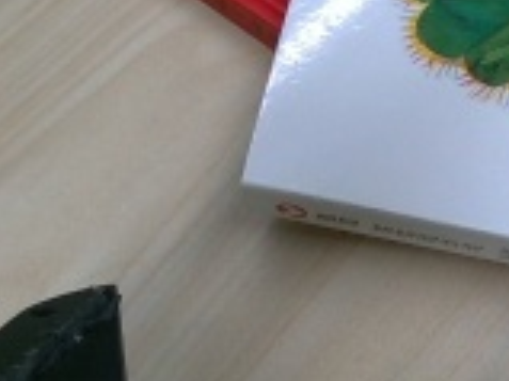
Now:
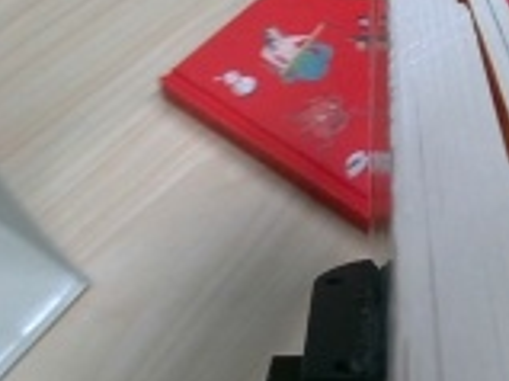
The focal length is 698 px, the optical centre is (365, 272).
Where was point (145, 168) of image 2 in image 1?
[75, 44]
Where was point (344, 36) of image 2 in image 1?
out of view
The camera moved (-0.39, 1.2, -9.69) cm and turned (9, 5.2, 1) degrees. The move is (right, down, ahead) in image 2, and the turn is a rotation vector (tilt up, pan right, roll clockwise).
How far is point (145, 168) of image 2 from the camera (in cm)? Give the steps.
Same point in image 1: (75, 44)
Lens distortion: small
With the camera's turn undone = (75, 44) rotated by (-9, -5.2, -1) degrees = (7, 159)
Shift in x = 7 - 145 = -138 px
Pixels from centre = 7 - 365 = -358 px
Depth = (focal length * move right - pixels from centre * move ahead) / shift = (698 * (-0.39) - (-358) * (-9.69)) / (-138) = (-272.22 - 3469.02) / (-138) = -3741.24 / (-138) = 27.1 cm
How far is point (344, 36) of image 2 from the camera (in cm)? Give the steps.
Same point in image 1: out of view, so can't triangulate
Estimated depth ≈ 30.0 cm
